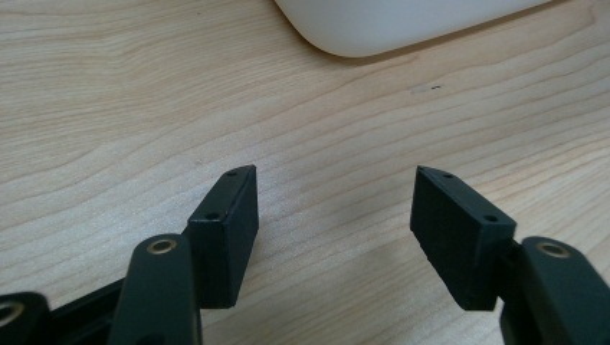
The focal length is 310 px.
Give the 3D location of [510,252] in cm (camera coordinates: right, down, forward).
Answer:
(4.5, 1.8, 6.9)

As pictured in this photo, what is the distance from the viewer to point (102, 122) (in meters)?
0.127

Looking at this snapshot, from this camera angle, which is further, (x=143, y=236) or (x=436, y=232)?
(x=143, y=236)

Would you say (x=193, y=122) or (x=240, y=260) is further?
(x=193, y=122)

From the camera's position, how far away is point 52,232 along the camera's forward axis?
0.107m

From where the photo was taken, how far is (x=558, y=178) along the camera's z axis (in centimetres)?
13.6

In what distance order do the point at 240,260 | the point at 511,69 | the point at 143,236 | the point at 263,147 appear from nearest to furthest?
the point at 240,260 < the point at 143,236 < the point at 263,147 < the point at 511,69

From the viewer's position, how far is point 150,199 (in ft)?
0.378

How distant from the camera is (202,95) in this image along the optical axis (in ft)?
0.454

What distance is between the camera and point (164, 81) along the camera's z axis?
0.140m

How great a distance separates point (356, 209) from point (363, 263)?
0.021m

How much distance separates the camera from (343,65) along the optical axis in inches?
6.11

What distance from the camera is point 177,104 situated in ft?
0.444

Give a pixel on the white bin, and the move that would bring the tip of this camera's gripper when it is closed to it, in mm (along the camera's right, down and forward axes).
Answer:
(402, 25), offset (34, -75, 28)

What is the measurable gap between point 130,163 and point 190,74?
50 millimetres

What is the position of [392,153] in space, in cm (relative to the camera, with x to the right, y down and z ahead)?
(3.7, -0.9, 13.5)

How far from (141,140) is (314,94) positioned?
0.077 m

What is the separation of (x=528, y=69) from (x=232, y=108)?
158 millimetres
